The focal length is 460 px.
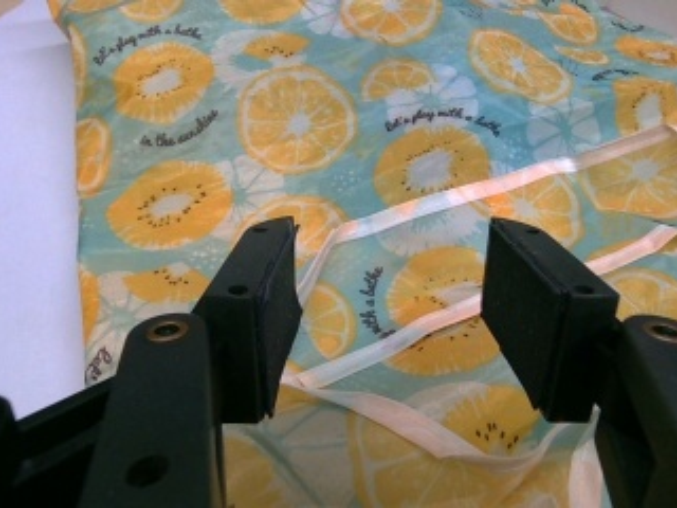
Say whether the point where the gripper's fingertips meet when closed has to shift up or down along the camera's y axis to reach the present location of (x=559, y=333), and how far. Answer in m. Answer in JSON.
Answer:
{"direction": "down", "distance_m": 0.018}

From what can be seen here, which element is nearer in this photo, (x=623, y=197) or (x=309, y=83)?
(x=623, y=197)

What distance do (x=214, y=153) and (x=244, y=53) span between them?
49 mm

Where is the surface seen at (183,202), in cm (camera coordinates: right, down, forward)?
(-5.7, -1.9, 17.3)

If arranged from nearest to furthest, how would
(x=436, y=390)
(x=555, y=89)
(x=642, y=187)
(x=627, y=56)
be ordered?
(x=436, y=390) < (x=642, y=187) < (x=555, y=89) < (x=627, y=56)

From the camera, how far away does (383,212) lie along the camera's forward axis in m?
0.161

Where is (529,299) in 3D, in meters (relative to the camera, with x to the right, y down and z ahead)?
(0.036, 0.009, 0.085)

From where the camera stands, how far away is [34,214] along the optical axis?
21.8 cm

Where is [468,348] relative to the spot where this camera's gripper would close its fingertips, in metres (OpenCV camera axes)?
(0.028, 0.033, 0.027)

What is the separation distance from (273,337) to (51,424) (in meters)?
0.035

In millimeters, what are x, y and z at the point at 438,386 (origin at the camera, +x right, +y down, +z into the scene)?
(29, 38, 132)

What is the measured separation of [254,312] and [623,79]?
0.199m

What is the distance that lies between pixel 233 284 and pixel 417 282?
0.083m

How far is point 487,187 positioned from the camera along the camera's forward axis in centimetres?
16.2

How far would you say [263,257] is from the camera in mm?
90

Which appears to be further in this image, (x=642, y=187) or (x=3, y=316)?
(x=3, y=316)

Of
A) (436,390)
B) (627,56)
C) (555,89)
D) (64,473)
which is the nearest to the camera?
(64,473)

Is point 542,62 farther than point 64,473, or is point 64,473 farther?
point 542,62

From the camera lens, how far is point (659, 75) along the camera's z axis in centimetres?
19.7

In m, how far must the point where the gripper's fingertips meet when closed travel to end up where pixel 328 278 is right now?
0.048

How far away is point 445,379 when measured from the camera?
132mm

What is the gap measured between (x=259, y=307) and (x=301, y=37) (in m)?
0.156

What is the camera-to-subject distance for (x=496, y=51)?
190 millimetres

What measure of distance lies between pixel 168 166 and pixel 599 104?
17.3 centimetres

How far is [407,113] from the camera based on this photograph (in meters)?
0.179

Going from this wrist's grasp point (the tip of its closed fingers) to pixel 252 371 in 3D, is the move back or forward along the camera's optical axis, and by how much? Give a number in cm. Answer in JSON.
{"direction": "back", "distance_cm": 2.7}

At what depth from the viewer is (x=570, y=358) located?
0.077m
